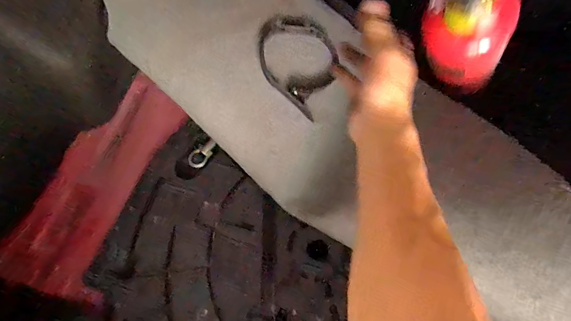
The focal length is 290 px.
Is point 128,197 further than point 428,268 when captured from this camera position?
Yes

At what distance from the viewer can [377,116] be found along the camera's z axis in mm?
275

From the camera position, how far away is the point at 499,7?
1.148 ft

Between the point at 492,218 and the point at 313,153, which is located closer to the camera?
the point at 492,218

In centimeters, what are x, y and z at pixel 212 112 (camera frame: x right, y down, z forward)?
(-14.7, -9.7, 58.9)

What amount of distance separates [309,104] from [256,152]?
0.467 feet

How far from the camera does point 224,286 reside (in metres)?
0.572

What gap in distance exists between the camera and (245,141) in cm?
59.2

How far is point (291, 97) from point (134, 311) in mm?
499

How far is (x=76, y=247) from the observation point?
2.082ft

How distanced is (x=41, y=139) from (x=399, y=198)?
73.0cm

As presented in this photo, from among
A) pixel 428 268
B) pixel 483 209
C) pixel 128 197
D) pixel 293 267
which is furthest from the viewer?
pixel 128 197

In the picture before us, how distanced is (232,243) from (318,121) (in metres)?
0.300

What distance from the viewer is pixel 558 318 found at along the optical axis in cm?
35.2

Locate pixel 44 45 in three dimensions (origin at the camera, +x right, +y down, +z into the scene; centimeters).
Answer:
(-44.8, -21.4, 53.8)

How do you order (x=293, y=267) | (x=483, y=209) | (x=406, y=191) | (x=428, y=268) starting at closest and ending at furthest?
1. (x=428, y=268)
2. (x=406, y=191)
3. (x=483, y=209)
4. (x=293, y=267)

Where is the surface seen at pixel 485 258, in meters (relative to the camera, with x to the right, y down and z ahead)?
(0.260, 0.128, 0.388)

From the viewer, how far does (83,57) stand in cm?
62.9

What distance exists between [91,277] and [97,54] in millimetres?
475

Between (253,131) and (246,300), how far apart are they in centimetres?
32.4

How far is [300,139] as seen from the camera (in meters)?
0.586

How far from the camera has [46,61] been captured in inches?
22.01
